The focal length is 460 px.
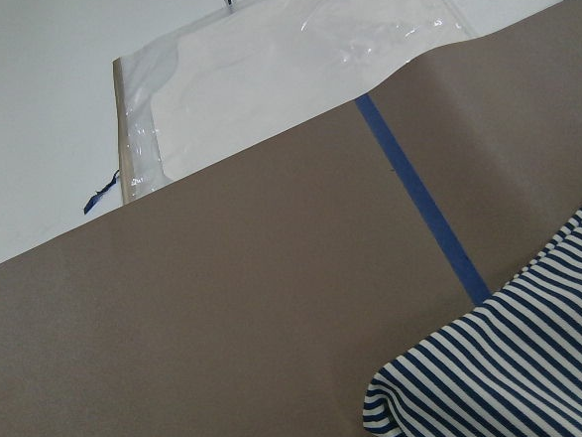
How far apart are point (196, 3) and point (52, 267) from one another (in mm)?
395

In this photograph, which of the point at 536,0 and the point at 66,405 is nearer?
the point at 66,405

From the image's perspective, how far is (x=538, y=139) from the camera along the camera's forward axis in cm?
26.7

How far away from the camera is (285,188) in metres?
0.301

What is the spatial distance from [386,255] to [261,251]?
7.6 cm

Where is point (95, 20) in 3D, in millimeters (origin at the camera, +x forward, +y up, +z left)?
(619, 266, 262)

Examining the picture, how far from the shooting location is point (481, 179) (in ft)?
0.872

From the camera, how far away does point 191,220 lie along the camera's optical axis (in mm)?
311

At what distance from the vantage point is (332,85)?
18.07 inches

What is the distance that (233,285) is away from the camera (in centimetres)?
28.2

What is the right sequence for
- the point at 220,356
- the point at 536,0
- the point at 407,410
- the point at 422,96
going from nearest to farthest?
1. the point at 407,410
2. the point at 220,356
3. the point at 422,96
4. the point at 536,0

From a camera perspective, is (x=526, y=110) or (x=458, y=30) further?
(x=458, y=30)

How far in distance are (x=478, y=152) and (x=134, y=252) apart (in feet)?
0.753

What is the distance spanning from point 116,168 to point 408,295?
36.0 centimetres

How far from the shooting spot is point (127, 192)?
46.8cm

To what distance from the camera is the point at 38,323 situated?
31.0 centimetres

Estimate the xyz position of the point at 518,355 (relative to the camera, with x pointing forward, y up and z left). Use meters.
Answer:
(0.214, -0.063, -0.106)
